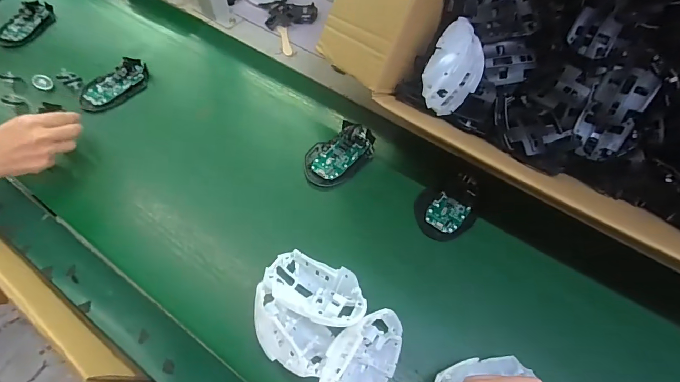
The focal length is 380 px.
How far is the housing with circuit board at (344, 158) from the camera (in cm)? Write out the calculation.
Endpoints: (308, 181), (370, 130)
Physical size ≈ 11.6 cm
Size in pixels = sqrt((370 - 308)^2 + (181 - 130)^2) = 80 px
Distance from the camera = focal length * physical size / size in pixels = 380 * 11.6 / 80 = 55.1 cm
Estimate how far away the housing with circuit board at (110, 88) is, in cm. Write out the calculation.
Endpoints: (82, 109), (145, 63)
Physical size ≈ 12.8 cm
Size in pixels = sqrt((145 - 82)^2 + (109 - 63)^2) = 78 px
Distance from the camera = focal length * physical size / size in pixels = 380 * 12.8 / 78 = 62.4 cm
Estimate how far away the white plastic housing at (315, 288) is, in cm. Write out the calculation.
Endpoints: (264, 271), (367, 308)
Physical size ≈ 12.6 cm
Size in pixels = sqrt((367 - 264)^2 + (308 - 271)^2) = 109 px
Distance from the camera = focal length * physical size / size in pixels = 380 * 12.6 / 109 = 43.9 cm
